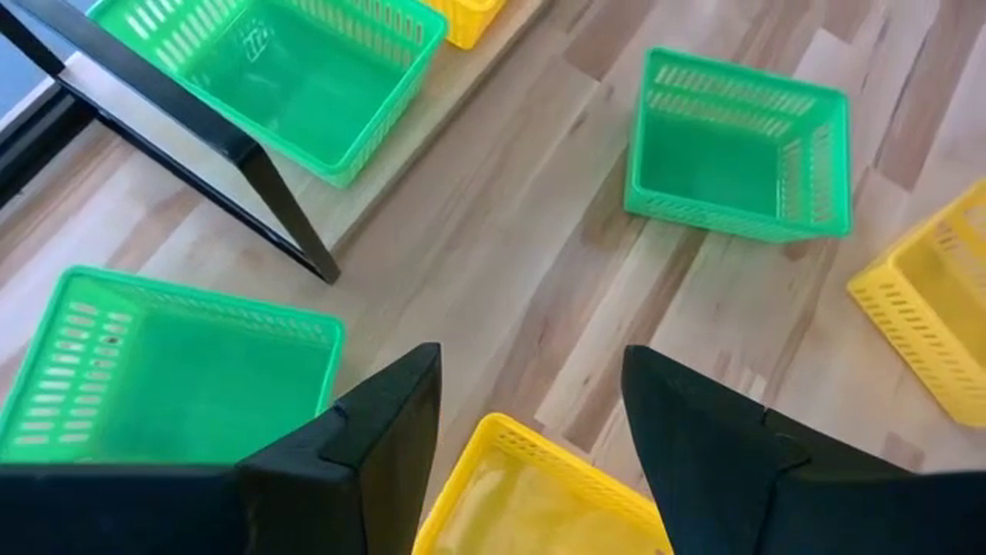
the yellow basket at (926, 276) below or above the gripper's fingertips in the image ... Above
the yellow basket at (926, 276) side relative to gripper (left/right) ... Right
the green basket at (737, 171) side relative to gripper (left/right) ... Right
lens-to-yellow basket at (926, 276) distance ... 0.387 meters
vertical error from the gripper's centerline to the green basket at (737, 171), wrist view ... Up 0.004 meters
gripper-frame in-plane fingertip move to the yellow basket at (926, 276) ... Right 0.327 meters and down 0.073 meters
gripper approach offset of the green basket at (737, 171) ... 0.300 meters
